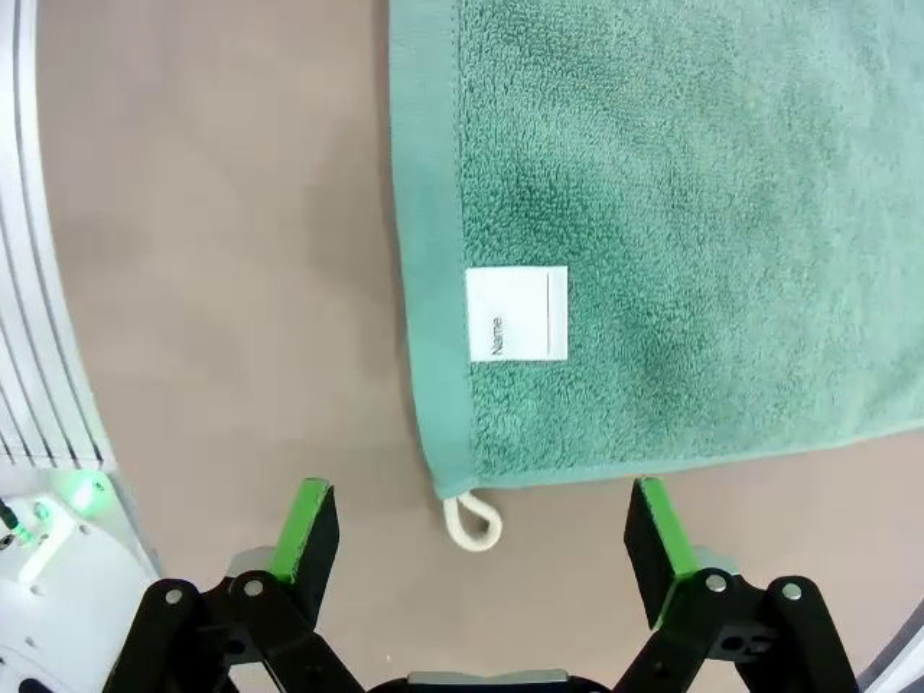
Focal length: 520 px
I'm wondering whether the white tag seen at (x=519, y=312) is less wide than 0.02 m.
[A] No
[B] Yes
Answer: A
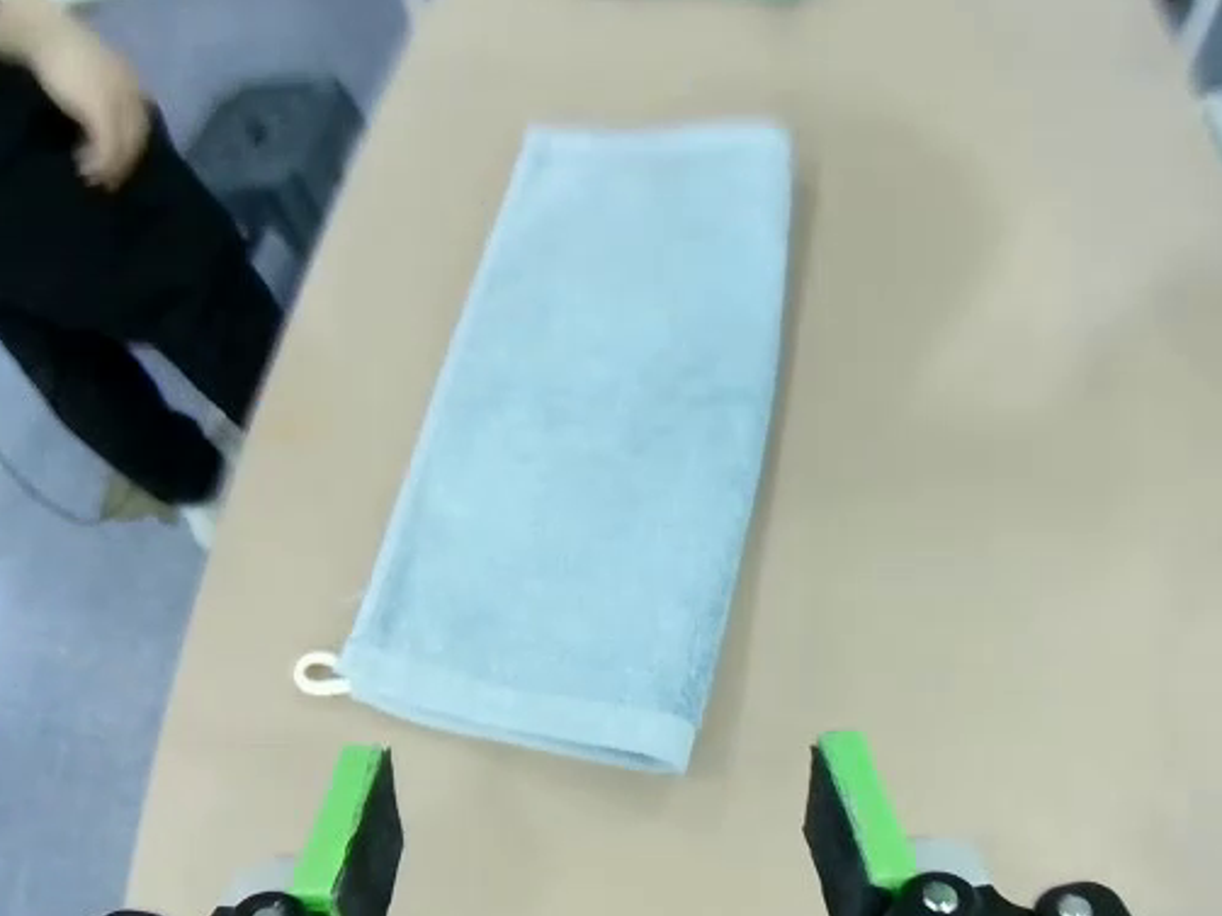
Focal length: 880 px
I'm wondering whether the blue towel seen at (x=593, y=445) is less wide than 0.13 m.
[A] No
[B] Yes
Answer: A
